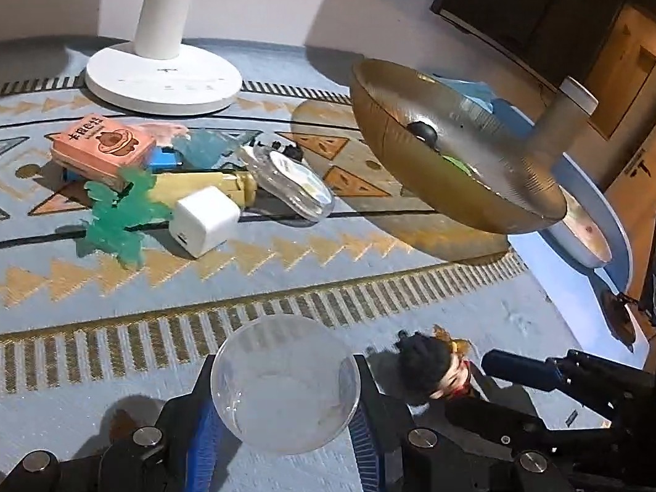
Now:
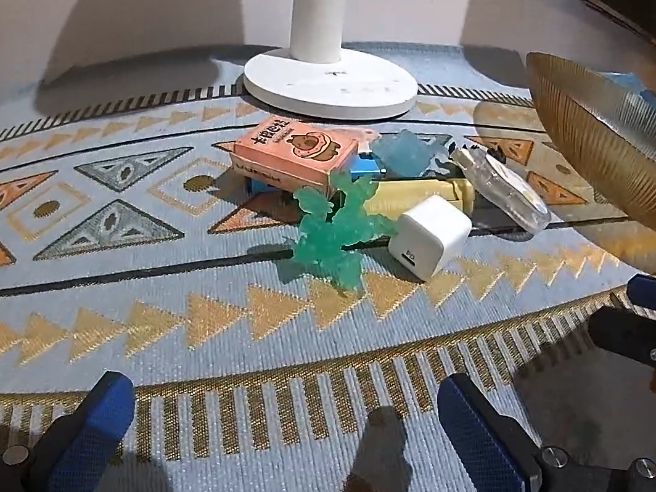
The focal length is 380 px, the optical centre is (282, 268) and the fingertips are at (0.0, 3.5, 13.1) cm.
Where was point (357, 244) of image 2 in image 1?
[139, 226]
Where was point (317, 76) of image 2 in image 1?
[150, 72]
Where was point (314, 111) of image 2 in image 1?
[136, 106]
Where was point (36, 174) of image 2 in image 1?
out of view
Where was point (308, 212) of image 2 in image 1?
[96, 199]
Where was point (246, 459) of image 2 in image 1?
[42, 394]
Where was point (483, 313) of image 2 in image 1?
[247, 286]
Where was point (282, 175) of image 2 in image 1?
[86, 167]
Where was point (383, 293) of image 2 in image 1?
[159, 266]
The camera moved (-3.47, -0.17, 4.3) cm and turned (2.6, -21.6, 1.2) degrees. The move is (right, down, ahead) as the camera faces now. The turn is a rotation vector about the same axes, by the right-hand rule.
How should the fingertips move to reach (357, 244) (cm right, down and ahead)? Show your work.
Same point in image 1: (139, 226)
Lens distortion: too large to triangulate
Depth by eye ≈ 18.5 cm
Right of the camera = (x − centre x) × depth / focal length = (357 − 282) × 18.5 / 380 = 3.7 cm
Down from the camera = (y − centre y) × depth / focal length = (244 − 268) × 18.5 / 380 = -1.2 cm
Offset = (right, down, depth) − fingertips = (3.7, -1.2, 18.5) − (0.0, 3.5, 13.1) = (3.7, -4.7, 5.4) cm
Would closing now pinch that exact spot? no
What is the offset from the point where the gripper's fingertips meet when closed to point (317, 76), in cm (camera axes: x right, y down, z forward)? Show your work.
Same point in image 1: (150, 72)
Lens distortion: too large to triangulate
Depth by eye ≈ 29.4 cm
Right of the camera ≈ 3.0 cm
Down from the camera ≈ -16.4 cm
Offset = (right, down, depth) − fingertips = (3.0, -16.4, 29.4) − (0.0, 3.5, 13.1) = (3.0, -19.9, 16.3) cm
Would closing now pinch that exact spot? no
